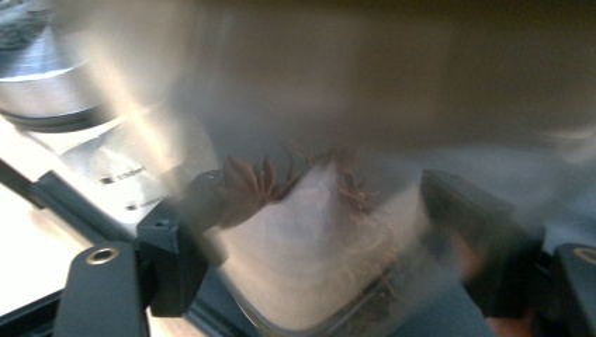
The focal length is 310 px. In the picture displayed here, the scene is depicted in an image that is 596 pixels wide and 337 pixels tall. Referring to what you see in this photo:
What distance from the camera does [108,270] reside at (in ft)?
0.193

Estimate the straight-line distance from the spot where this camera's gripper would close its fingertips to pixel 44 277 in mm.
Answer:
166

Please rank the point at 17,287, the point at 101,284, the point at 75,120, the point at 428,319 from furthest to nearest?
the point at 17,287 → the point at 428,319 → the point at 75,120 → the point at 101,284

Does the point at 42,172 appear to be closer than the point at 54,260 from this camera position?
No

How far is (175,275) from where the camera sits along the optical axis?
0.234ft

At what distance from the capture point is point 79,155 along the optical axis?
10.8 centimetres

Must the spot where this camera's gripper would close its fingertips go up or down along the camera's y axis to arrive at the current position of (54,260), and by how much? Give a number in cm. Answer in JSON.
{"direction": "down", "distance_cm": 4.6}

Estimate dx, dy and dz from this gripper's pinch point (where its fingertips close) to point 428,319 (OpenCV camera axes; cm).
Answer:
(5.0, 6.1, 2.4)

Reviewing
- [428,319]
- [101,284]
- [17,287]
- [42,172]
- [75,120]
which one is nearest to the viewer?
[101,284]

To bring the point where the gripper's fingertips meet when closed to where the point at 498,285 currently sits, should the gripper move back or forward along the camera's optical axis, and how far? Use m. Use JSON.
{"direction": "back", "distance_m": 0.044}

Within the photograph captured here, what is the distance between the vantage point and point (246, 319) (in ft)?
0.470

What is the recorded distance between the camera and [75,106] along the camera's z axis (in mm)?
93

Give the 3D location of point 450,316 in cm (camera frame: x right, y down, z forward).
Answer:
(7.0, 6.8, 13.8)

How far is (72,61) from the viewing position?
8.9 cm

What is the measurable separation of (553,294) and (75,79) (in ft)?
0.428

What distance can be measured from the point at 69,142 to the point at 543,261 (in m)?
0.139

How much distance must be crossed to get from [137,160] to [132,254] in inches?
2.47

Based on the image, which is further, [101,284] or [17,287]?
[17,287]

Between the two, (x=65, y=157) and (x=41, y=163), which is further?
(x=41, y=163)

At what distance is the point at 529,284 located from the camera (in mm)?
68

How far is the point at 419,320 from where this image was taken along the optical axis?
0.445 feet

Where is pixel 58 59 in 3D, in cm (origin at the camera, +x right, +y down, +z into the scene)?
(-7.0, -3.2, 8.8)

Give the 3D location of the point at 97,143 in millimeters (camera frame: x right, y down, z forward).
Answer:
(-71, -9, 107)

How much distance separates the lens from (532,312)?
0.068m

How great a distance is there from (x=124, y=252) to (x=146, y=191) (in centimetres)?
6.9
